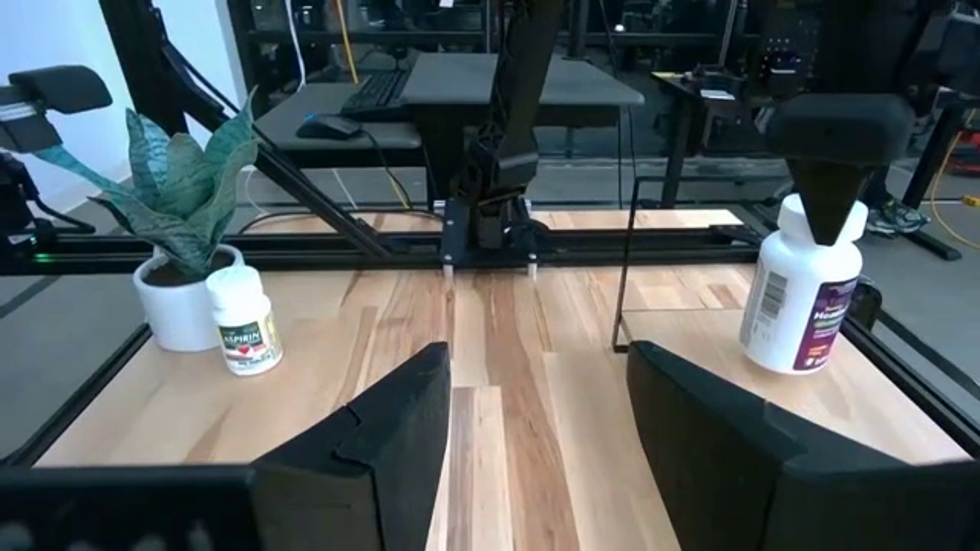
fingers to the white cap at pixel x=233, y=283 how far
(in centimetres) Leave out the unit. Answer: 40.0
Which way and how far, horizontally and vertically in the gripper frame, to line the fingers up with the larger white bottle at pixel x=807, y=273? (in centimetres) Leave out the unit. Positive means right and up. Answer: (21.2, -6.7)
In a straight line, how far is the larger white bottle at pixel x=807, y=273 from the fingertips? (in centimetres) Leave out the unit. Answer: 32.7
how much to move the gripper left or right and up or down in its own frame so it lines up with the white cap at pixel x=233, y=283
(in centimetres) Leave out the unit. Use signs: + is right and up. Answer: (-24.2, -10.0)
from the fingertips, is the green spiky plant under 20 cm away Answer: No.
